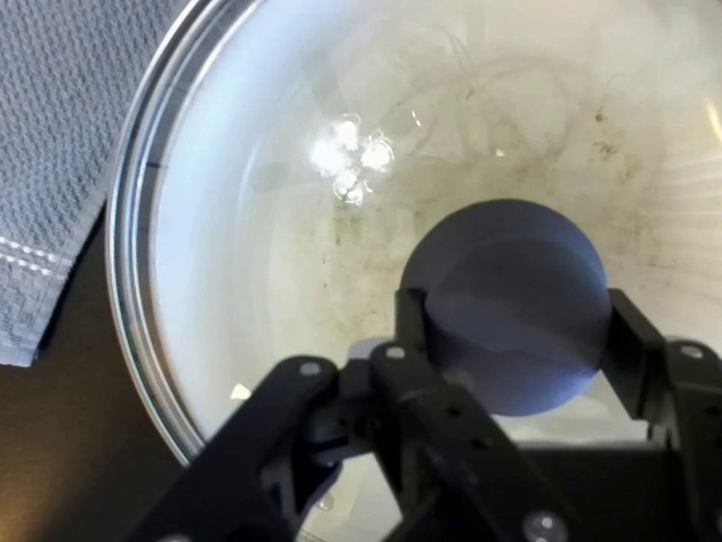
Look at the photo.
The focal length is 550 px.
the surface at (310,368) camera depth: 0.117 metres
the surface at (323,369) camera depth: 0.117 metres
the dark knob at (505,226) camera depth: 0.154 metres
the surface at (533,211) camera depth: 0.159 metres
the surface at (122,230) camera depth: 0.201 metres
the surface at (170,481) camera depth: 0.309 metres
